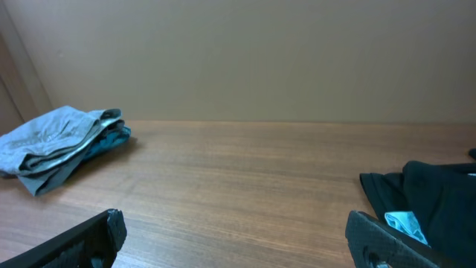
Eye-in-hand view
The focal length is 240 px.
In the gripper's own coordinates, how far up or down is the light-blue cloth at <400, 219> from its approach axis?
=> down by 137 mm
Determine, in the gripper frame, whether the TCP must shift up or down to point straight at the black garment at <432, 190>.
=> down
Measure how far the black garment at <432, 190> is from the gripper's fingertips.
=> 344 mm
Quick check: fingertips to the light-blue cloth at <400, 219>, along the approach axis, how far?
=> 142 mm
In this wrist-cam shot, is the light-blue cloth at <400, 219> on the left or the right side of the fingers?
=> right
